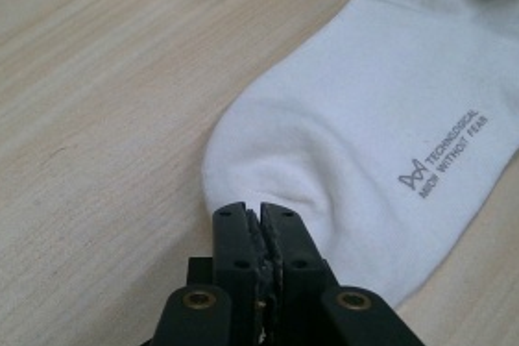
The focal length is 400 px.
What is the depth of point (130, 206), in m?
0.117
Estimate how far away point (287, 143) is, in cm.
11.4
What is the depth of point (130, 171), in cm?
12.2
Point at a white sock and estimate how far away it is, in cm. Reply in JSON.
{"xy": [370, 137], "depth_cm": 13.6}
